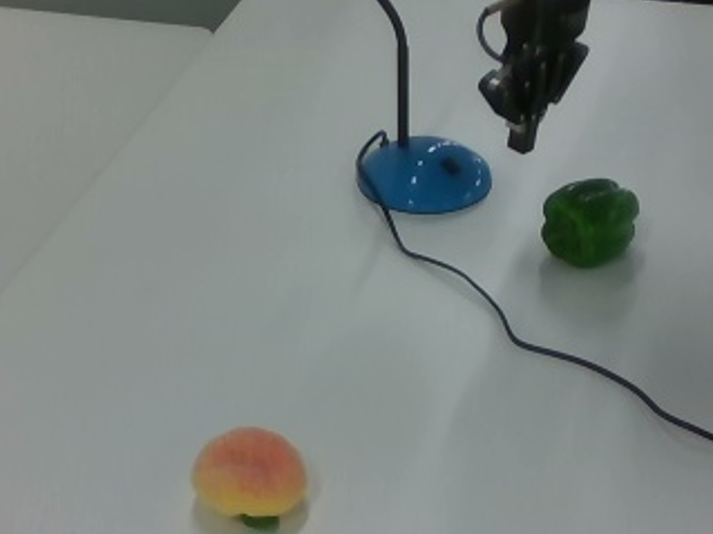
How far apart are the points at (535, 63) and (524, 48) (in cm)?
2.6
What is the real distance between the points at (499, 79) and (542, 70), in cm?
4.0
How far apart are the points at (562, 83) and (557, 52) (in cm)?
4.6
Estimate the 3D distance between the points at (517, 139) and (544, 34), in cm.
12.4
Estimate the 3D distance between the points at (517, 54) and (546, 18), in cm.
4.3
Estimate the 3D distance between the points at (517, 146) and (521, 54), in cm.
10.8
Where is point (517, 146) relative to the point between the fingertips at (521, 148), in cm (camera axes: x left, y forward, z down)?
0.7, -1.7, 0.0
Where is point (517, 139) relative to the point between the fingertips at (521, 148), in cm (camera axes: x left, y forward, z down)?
0.8, -2.1, -0.5
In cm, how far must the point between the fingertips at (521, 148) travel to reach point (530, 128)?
3.2
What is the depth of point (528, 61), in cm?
119.6
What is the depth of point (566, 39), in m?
1.17
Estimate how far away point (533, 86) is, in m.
1.22
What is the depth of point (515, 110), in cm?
122.0
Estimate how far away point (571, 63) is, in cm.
125.1
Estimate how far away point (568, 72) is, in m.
1.25
